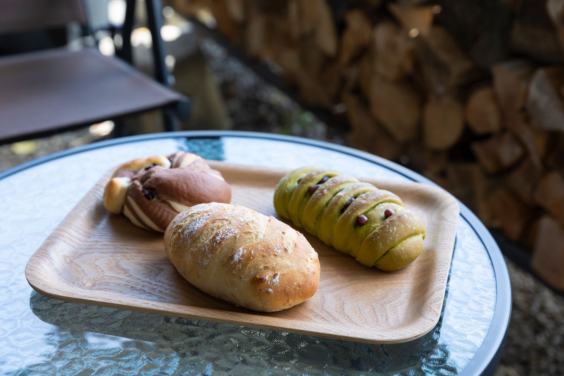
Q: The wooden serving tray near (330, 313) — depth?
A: 61 centimeters.
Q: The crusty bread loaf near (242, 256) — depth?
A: 60 centimeters.
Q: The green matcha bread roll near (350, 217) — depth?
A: 66 centimeters.
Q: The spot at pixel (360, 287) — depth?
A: 64 centimeters.
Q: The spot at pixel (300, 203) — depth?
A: 71 centimeters.
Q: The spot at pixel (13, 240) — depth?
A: 70 centimeters.
